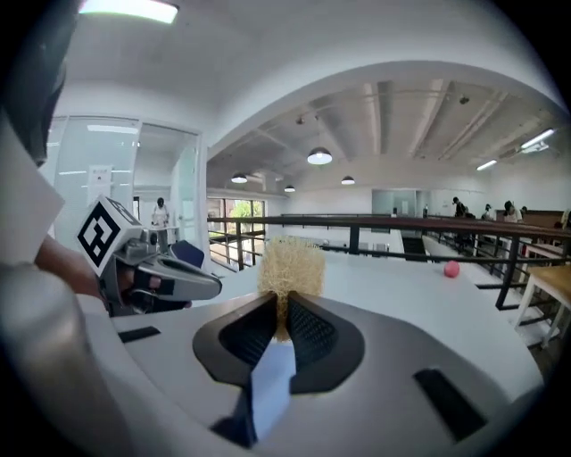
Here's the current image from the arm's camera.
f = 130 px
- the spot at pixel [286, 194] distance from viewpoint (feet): 25
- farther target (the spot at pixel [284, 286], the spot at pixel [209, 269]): spot at pixel [209, 269]
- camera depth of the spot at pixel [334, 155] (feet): 18
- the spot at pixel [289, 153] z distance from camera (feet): 17
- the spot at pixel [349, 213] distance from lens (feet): 20
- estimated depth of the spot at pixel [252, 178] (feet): 17
